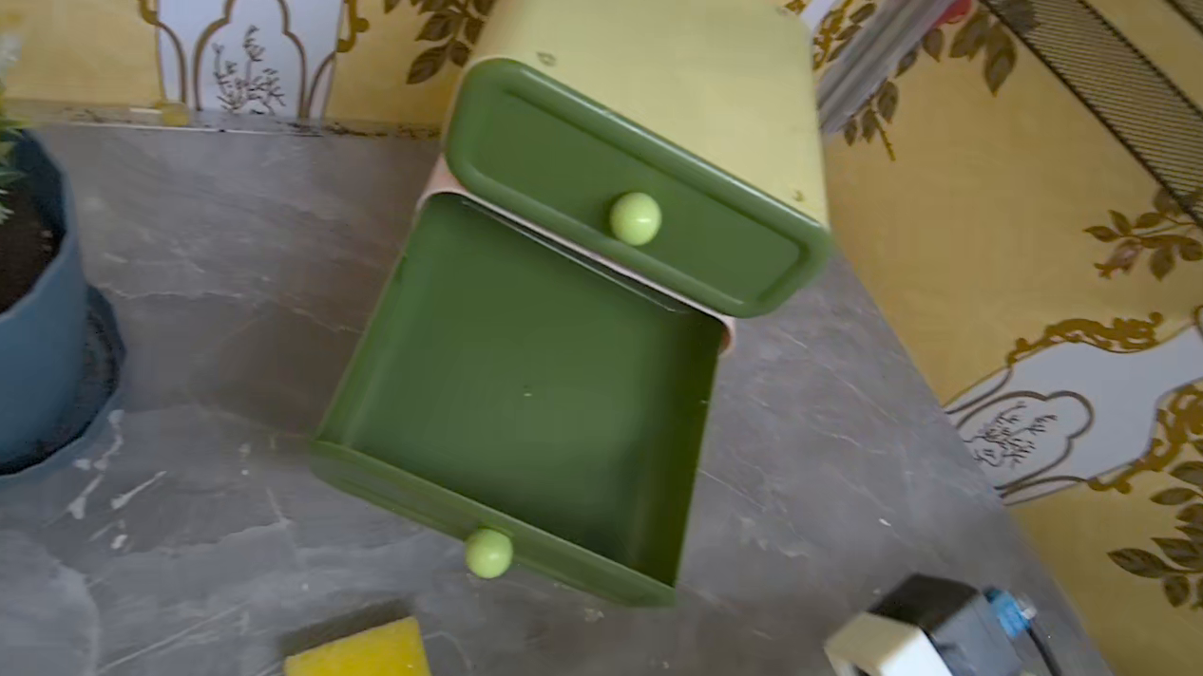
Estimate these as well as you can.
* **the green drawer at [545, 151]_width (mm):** 65
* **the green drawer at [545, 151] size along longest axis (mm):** 194
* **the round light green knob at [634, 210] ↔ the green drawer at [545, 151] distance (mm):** 49
